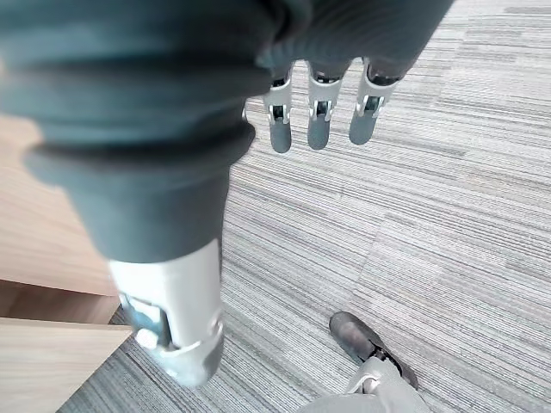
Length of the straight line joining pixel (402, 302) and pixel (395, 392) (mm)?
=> The distance is about 259 mm.
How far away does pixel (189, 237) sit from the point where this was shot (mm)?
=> I'd say 68 mm.
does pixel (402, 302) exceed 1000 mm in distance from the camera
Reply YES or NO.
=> NO
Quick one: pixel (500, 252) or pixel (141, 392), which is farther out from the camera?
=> Pixel (141, 392) is further away.
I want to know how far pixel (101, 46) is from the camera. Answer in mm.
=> Approximately 44 mm.
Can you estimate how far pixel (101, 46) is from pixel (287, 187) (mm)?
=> Estimated: 718 mm.
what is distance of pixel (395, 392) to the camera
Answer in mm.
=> I'd estimate 325 mm.
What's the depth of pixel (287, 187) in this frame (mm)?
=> 752 mm, roughly.
